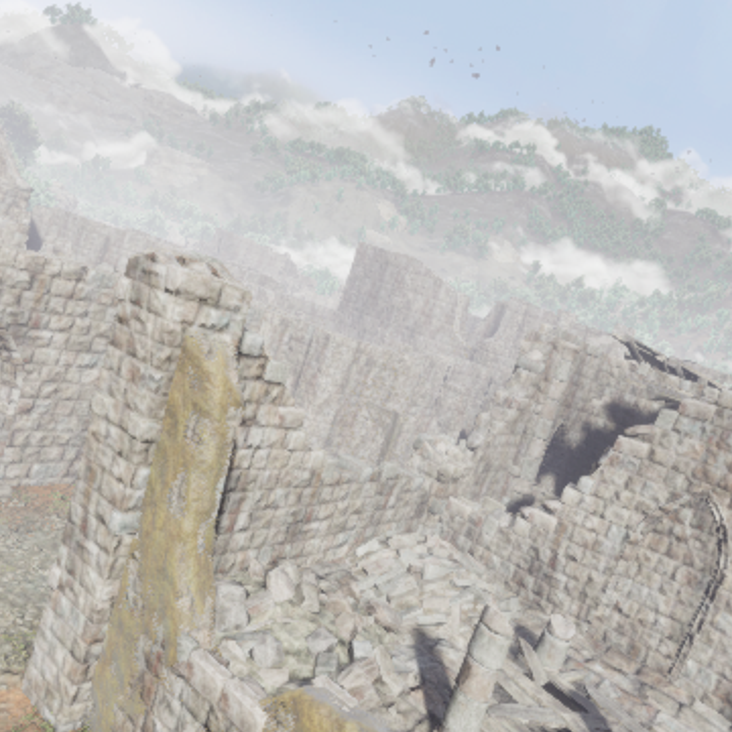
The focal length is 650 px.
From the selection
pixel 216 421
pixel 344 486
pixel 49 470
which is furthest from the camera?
pixel 49 470

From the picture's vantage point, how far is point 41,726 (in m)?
10.1

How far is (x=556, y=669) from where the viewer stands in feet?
40.9

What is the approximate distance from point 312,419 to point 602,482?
14005 millimetres

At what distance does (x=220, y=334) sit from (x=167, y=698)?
5207 mm

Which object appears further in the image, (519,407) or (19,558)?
(519,407)

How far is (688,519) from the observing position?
1424 cm

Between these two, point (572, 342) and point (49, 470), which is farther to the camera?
point (572, 342)

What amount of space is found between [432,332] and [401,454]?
17827 millimetres

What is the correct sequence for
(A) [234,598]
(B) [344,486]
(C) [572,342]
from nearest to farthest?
(A) [234,598] < (B) [344,486] < (C) [572,342]

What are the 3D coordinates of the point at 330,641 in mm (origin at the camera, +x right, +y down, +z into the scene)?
(-546, 4510, 10564)

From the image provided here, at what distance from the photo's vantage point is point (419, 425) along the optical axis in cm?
3276

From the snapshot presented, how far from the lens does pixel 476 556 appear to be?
17013 millimetres

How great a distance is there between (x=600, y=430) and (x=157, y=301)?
2012cm

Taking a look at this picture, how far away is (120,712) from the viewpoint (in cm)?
976

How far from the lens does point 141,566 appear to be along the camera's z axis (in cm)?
978

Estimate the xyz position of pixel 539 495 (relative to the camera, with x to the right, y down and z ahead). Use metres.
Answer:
(6.64, 4.93, 24.11)

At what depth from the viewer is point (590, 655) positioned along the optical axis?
14046 mm

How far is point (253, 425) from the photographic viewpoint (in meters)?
11.6

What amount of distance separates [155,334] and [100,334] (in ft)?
34.5

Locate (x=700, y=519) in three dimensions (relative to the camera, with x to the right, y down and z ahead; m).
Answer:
(7.56, 3.49, 14.10)

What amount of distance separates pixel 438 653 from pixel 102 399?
7.67 m

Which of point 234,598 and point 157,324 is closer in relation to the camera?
point 157,324
